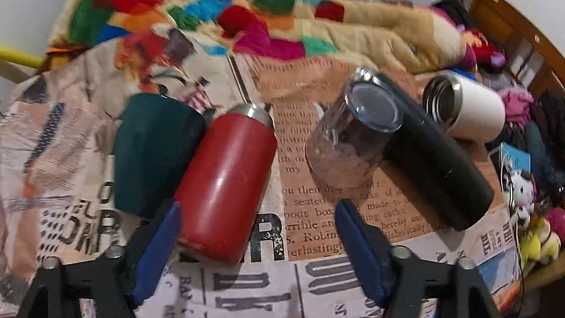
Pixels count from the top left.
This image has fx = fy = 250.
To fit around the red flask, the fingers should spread 0.058 metres.
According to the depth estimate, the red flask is 0.161 metres from the camera.
